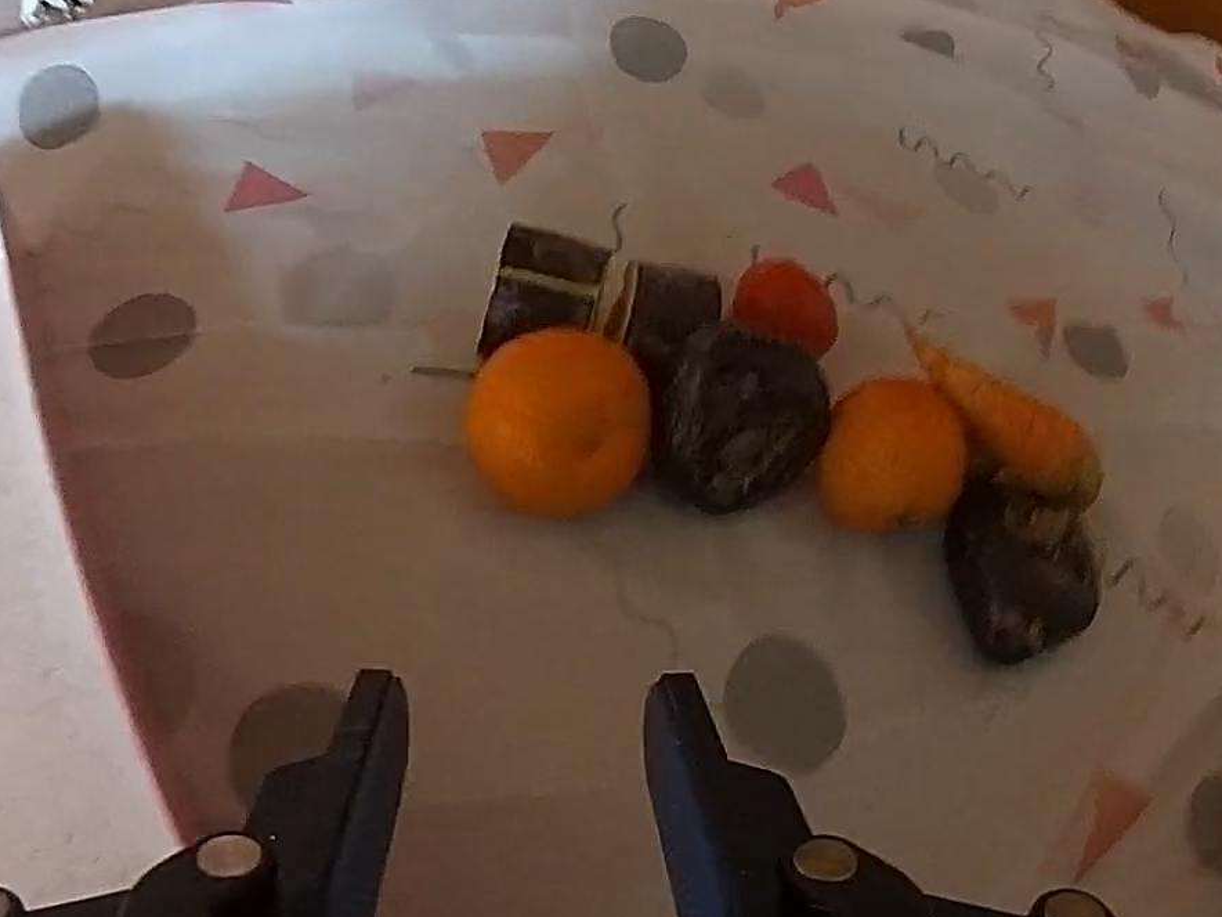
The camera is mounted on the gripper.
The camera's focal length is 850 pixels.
the orange at (555, 403) grasp width (m): 0.040
range to the small red fruit (m): 0.218
